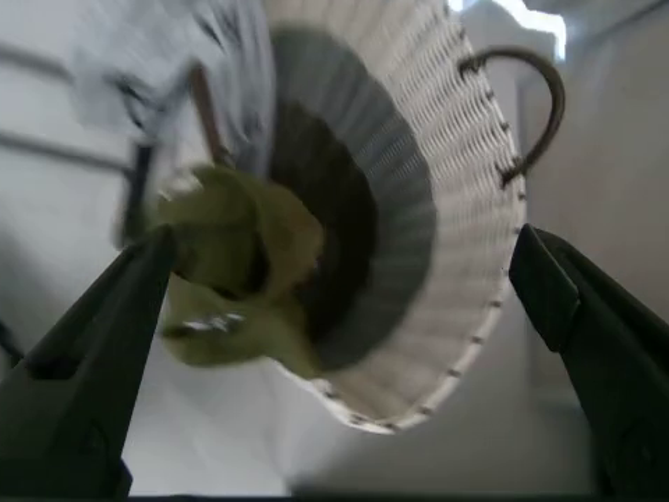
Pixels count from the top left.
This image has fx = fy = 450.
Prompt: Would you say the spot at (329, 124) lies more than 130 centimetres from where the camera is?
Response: no

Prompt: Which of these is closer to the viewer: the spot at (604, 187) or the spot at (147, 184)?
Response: spot at (147, 184)

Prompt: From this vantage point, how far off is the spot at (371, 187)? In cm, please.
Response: 74.7

